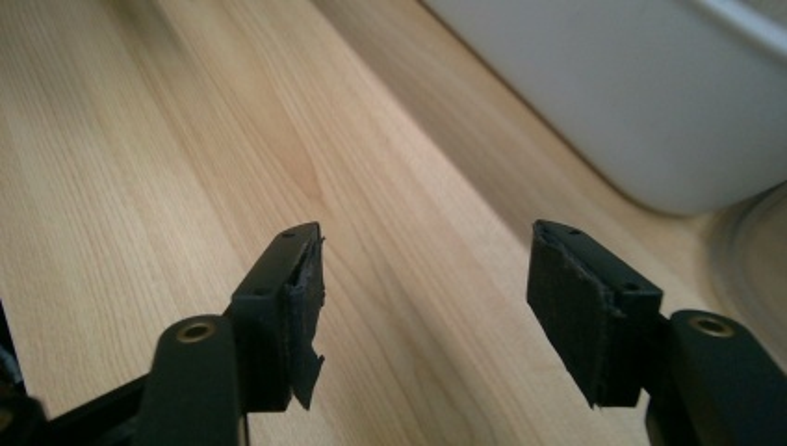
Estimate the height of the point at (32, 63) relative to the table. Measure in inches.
0.0 in

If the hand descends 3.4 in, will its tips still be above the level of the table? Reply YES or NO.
NO

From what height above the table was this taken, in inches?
5.8 in

